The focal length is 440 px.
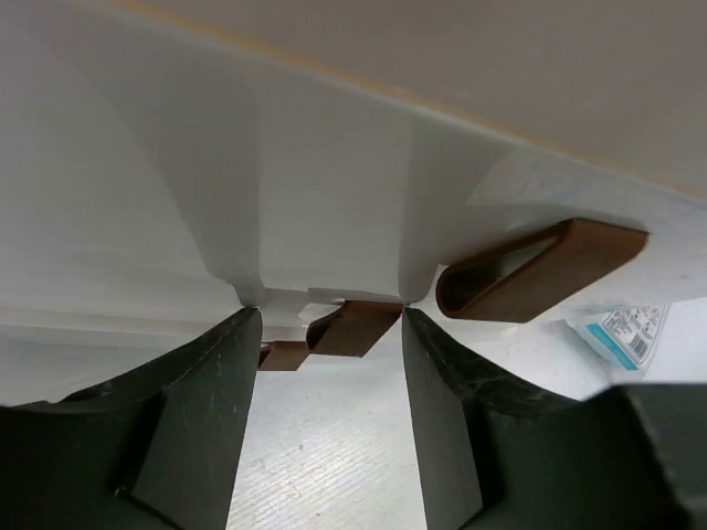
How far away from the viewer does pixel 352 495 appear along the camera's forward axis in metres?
0.259

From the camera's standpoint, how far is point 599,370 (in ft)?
1.256

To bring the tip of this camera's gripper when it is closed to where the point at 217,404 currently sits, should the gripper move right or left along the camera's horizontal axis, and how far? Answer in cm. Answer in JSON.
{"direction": "left", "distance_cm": 2.5}

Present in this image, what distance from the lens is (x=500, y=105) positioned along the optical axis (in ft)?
0.209

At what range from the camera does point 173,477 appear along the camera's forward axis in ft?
0.257

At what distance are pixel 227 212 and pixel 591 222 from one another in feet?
0.270

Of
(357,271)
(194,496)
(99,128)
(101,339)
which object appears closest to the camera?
(99,128)

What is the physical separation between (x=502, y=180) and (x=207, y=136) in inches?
2.11

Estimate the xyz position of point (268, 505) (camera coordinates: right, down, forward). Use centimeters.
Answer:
(-4.2, 13.0, 23.8)

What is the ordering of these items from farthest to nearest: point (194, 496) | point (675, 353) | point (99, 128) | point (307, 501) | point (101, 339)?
point (675, 353), point (307, 501), point (101, 339), point (194, 496), point (99, 128)

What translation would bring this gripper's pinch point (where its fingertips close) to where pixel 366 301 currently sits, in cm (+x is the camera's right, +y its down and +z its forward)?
(1.3, -0.5, 0.3)

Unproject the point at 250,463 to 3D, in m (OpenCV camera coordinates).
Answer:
(-0.053, 0.107, 0.239)

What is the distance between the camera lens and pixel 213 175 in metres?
0.076

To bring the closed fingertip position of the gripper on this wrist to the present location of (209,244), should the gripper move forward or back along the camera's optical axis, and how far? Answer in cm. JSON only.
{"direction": "back", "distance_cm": 4.6}

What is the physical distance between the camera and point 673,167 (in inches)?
3.19

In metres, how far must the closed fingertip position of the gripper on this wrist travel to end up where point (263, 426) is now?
0.129

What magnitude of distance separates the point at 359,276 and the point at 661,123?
0.262ft

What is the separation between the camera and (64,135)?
65 millimetres

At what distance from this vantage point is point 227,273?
122mm

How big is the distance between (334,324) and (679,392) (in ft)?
0.444

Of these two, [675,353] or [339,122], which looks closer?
[339,122]

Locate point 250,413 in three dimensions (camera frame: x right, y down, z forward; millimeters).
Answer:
(-54, 82, 246)

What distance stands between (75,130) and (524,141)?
0.231ft

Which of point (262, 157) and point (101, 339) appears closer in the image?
point (262, 157)

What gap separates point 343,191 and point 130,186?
39 millimetres

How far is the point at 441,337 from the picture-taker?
0.112 meters

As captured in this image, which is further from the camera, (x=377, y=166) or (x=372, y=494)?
(x=372, y=494)
